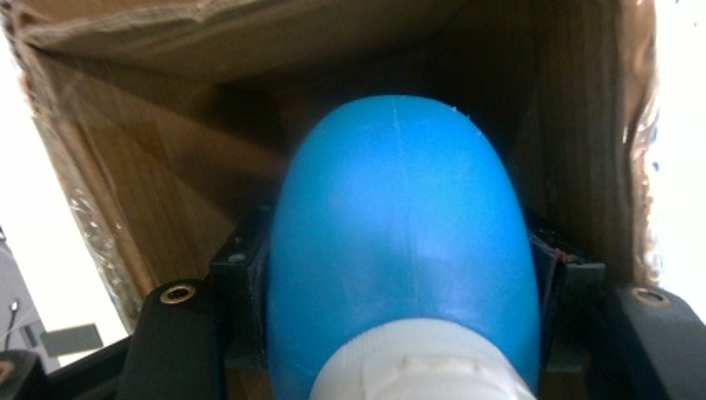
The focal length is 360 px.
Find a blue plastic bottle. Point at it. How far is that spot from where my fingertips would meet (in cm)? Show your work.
Where the fingertips would meet: at (385, 221), depth ≈ 11.2 cm
Blue plastic bottle: at (400, 245), depth ≈ 6.8 cm
Ahead = object depth − fingertip depth = 6.8 − 11.2 = -4.4 cm
Right of the fingertips ≈ -0.1 cm
Down from the fingertips ≈ 0.2 cm
Total distance = √(ahead² + right² + down²) = √((-4.4)² + (-0.1)² + 0.2²) = 4.4 cm
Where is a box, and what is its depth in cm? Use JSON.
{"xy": [144, 79], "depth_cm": 10.7}
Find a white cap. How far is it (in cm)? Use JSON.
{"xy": [420, 359], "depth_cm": 5.3}
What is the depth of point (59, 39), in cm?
7.5
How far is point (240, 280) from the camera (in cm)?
7.1
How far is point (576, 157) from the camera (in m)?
0.091
